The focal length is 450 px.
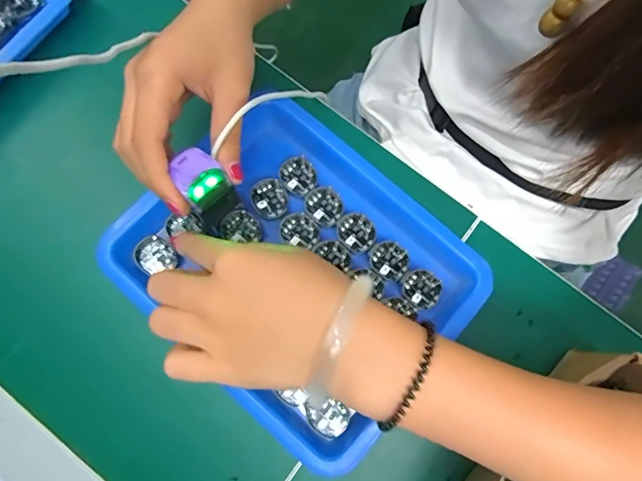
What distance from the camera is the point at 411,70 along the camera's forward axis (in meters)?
0.392

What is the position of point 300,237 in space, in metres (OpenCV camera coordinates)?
(-0.014, -0.002, 0.319)

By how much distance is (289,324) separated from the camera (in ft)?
0.692

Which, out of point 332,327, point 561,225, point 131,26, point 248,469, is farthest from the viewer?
point 131,26

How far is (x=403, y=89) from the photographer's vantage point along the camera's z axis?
0.393 metres

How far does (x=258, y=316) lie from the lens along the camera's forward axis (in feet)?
0.714

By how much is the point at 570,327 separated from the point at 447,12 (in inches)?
9.68

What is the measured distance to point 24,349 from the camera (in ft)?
1.000

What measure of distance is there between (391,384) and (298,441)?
11.7cm

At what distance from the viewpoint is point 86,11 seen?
14.97 inches

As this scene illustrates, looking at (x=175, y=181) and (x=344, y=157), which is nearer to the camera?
(x=175, y=181)

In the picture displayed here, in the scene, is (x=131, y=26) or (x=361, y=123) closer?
(x=131, y=26)

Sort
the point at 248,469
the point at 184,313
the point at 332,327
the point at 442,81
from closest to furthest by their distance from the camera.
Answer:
1. the point at 332,327
2. the point at 184,313
3. the point at 248,469
4. the point at 442,81

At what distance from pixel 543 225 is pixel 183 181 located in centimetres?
28.8

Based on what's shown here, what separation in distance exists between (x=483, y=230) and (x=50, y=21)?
0.360 m

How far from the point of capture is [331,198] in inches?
12.83

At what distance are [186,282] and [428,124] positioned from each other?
0.232m

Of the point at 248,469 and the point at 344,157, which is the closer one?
the point at 248,469

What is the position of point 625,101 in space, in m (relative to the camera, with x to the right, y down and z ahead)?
(0.116, -0.053, 0.168)

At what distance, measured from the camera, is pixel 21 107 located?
14.11 inches

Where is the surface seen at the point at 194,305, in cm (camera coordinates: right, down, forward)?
(-6.3, 3.3, 23.0)

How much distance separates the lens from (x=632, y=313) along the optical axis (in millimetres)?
1068

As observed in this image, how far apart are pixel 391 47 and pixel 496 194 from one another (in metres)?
0.182
